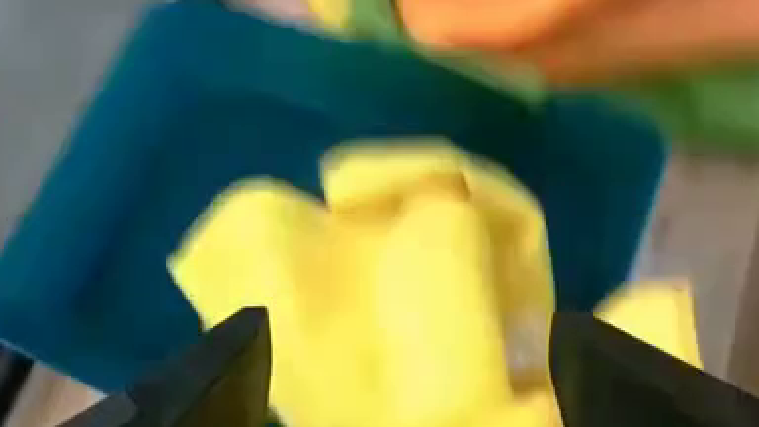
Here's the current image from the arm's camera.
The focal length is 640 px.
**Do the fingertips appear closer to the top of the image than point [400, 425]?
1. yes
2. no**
1.

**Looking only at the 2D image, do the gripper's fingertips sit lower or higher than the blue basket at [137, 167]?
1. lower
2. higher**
1.

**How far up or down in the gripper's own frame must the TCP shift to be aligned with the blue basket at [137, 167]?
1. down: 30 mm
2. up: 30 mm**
1.

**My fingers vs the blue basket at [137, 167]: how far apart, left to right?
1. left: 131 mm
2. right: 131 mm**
1.

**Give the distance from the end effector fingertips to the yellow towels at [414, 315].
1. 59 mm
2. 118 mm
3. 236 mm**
2.

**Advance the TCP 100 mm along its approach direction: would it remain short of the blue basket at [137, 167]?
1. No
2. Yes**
2.

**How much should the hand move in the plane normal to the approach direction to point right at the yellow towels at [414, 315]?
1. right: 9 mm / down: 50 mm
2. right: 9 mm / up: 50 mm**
1.

